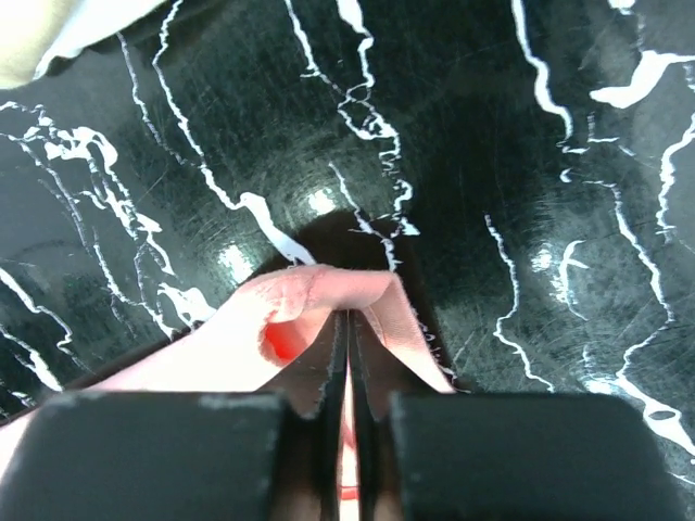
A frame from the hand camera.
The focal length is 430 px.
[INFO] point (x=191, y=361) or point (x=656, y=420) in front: Point (x=656, y=420)
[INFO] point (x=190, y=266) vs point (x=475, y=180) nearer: Point (x=475, y=180)
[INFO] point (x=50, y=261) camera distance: 18.4 cm
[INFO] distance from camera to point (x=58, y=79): 14.0 cm
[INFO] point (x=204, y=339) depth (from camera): 16.8 cm
